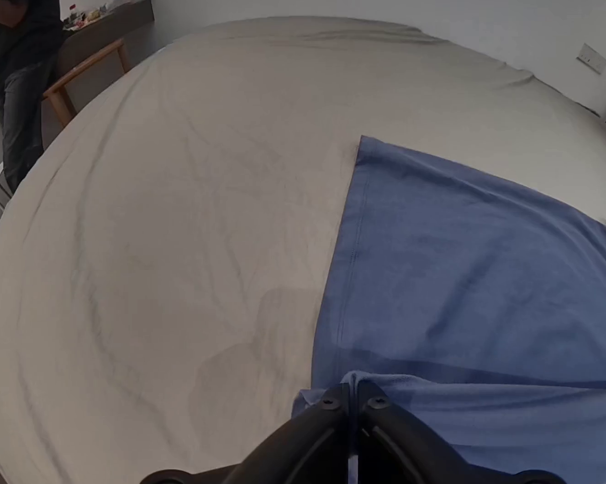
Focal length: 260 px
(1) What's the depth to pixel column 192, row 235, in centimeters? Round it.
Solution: 24 cm
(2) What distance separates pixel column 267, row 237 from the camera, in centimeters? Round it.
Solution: 24 cm
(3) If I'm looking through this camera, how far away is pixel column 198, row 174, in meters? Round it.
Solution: 0.29 m
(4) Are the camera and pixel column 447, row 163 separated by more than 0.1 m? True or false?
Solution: true
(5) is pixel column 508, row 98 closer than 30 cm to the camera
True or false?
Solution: false
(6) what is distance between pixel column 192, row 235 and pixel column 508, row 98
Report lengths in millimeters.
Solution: 724 mm
